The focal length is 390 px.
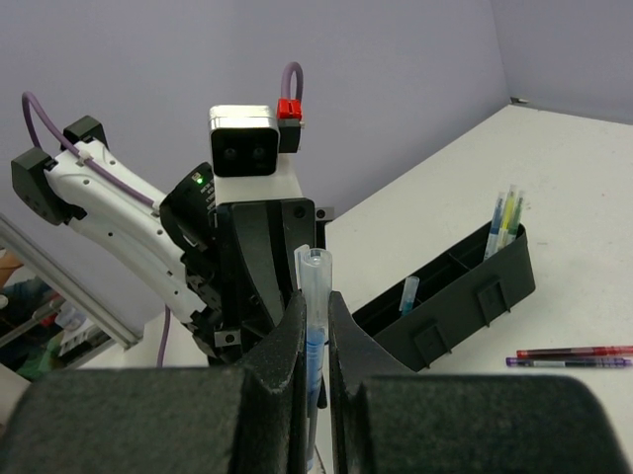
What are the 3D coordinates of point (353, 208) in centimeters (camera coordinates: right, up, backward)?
(6.4, 7.5, -85.8)

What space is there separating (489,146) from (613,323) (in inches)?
18.42

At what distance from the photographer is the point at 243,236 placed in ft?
0.748

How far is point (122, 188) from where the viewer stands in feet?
1.301

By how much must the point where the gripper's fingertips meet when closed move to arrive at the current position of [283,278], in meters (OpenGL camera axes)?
(-0.023, -0.003, -0.079)

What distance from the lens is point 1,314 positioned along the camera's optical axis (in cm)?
131.2

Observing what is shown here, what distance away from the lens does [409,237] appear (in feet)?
2.272

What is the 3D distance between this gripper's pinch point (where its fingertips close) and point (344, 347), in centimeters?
6.0

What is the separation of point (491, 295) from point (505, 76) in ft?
2.171

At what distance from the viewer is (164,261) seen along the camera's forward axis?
1.385ft

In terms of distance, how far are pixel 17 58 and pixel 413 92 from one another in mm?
712

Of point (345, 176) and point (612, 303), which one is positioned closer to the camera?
point (612, 303)

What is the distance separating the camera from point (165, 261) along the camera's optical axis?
1.380 feet

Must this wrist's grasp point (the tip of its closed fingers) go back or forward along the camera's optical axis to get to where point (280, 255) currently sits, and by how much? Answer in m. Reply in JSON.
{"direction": "forward", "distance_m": 0.084}

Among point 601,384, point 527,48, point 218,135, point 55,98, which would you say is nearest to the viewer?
point 218,135

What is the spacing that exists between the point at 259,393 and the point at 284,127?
0.224 m

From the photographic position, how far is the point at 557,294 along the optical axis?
0.478m

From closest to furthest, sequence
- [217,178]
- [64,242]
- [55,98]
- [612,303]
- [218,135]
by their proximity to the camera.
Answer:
1. [218,135]
2. [217,178]
3. [612,303]
4. [55,98]
5. [64,242]

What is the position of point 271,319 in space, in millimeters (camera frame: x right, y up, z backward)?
(-28, -41, -209)

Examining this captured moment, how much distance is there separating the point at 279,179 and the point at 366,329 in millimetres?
281

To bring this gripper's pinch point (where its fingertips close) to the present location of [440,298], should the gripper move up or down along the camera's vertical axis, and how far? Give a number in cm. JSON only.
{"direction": "down", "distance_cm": 4.5}

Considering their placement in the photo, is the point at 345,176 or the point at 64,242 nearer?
the point at 64,242

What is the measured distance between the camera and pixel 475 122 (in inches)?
36.33

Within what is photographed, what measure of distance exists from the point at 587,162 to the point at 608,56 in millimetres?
197

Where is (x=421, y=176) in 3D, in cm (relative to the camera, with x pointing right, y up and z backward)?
(20.7, 14.2, -82.6)

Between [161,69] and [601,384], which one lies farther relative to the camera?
[161,69]

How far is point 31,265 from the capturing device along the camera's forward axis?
70.3 centimetres
